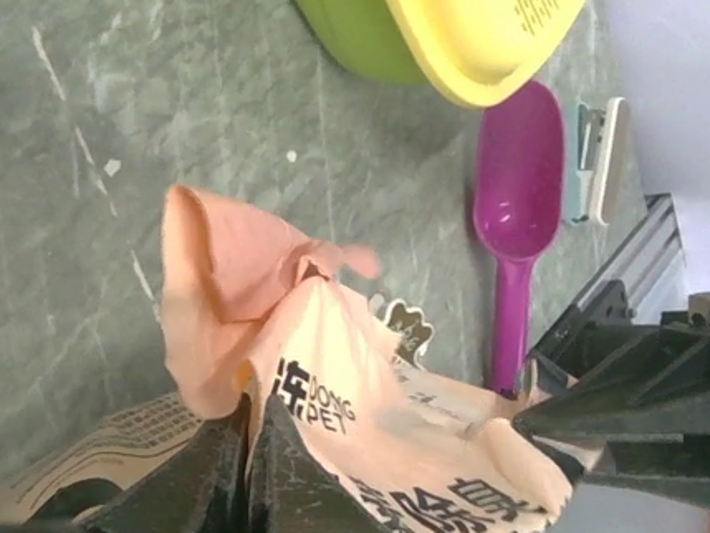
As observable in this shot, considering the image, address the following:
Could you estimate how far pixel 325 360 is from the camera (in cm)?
19.4

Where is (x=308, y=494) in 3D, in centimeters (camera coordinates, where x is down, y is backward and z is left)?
(2.9, -8.9, 0.6)

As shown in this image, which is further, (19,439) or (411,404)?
(19,439)

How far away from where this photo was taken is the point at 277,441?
0.110m

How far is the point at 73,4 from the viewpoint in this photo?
0.303 meters

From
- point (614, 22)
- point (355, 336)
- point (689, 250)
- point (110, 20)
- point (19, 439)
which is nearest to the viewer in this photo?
point (355, 336)

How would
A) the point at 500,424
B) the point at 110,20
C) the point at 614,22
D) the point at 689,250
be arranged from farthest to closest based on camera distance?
the point at 689,250 > the point at 614,22 > the point at 110,20 > the point at 500,424

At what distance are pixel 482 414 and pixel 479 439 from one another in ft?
0.068

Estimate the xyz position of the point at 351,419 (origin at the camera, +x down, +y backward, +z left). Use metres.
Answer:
(0.043, -0.197, 0.001)

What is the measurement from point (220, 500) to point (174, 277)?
0.194 ft

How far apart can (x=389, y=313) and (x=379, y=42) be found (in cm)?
15.0

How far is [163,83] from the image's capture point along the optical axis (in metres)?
0.335

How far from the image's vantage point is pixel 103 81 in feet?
1.019

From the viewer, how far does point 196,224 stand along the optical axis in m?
0.138

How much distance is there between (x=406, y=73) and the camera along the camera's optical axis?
39.4 cm

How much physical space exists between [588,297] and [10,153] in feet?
1.754

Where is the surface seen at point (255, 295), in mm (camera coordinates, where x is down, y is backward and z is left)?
(6, -155, 22)

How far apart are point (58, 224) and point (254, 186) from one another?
113mm

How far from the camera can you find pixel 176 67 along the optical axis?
342mm

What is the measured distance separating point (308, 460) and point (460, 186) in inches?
17.18

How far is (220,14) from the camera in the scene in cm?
36.6

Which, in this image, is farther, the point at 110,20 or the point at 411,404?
the point at 110,20

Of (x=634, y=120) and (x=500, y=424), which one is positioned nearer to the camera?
(x=500, y=424)
